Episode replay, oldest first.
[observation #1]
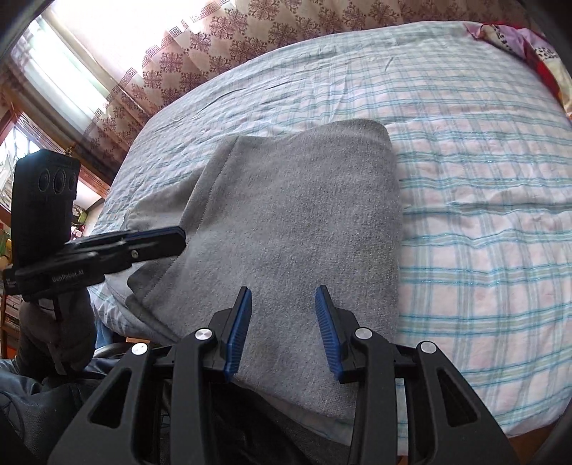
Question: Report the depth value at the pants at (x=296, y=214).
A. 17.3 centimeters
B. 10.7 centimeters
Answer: A.

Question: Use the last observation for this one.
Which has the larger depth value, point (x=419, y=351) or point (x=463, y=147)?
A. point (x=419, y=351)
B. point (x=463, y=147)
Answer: B.

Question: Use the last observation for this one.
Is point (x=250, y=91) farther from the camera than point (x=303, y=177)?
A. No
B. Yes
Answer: B.

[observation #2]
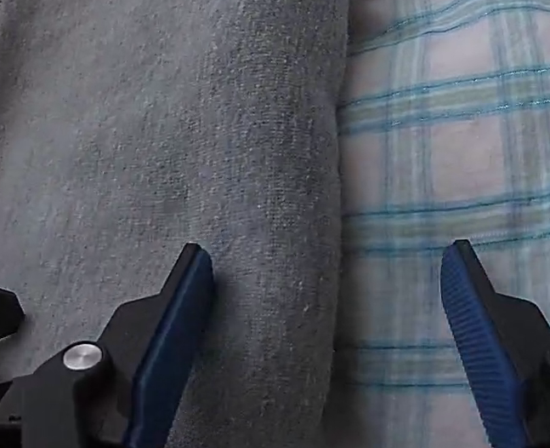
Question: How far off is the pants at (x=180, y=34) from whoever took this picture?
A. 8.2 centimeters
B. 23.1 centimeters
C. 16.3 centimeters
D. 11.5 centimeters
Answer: C.

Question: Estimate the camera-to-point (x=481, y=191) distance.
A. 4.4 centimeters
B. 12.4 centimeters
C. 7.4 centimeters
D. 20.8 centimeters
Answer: B.

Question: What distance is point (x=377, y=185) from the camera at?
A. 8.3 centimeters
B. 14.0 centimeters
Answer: B.

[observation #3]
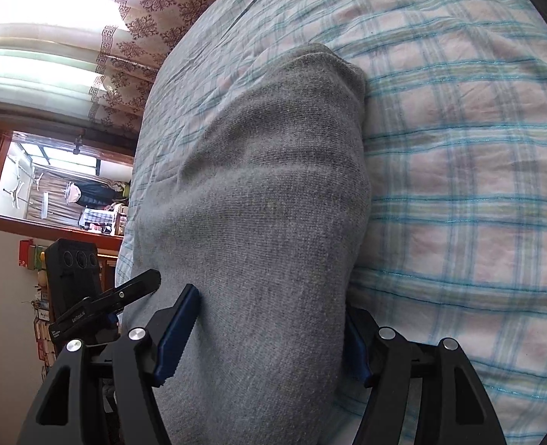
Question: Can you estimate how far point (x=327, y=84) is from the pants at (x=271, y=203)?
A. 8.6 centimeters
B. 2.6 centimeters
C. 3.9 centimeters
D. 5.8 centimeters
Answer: D.

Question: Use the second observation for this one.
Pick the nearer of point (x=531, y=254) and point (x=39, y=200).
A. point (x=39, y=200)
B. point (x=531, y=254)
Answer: B.

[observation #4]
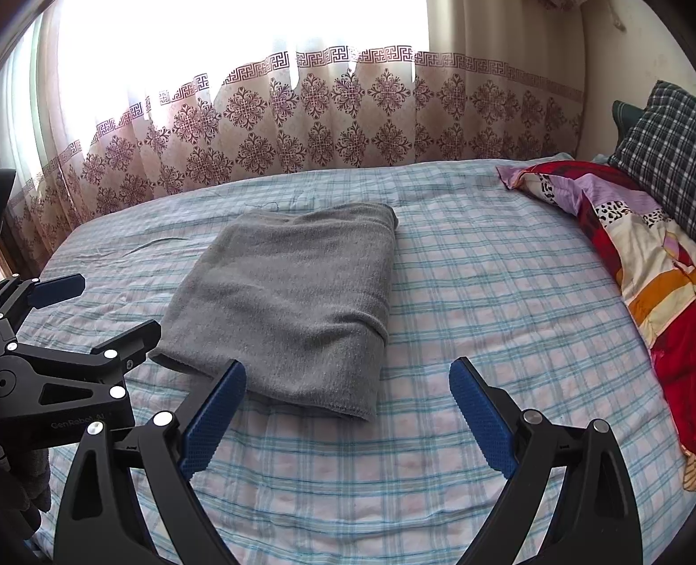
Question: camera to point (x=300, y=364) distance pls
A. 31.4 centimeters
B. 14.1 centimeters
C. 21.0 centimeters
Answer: C.

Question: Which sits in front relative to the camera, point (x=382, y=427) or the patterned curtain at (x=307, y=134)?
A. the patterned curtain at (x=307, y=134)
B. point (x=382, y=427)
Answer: B.

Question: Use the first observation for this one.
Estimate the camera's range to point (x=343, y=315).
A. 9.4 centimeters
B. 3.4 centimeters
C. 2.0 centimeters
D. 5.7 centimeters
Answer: A.

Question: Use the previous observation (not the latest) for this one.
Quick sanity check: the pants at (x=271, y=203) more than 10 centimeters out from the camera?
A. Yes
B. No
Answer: B.

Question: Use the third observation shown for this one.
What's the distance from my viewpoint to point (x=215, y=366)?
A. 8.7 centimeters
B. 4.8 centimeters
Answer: A.

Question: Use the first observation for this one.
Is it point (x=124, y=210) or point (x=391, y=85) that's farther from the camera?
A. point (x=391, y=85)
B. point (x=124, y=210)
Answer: B.

